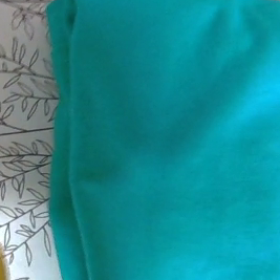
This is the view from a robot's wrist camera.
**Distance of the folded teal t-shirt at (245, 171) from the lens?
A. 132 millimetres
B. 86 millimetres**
A

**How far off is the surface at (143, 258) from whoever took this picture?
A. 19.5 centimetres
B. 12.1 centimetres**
B

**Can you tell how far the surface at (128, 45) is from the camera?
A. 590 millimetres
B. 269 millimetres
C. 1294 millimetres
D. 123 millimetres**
D

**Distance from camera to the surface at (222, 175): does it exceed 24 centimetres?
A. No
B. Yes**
A

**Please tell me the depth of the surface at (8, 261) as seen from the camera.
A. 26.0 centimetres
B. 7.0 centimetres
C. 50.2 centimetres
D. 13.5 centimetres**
D

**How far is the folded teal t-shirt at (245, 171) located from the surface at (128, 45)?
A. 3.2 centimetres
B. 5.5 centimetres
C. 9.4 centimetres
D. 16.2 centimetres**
B

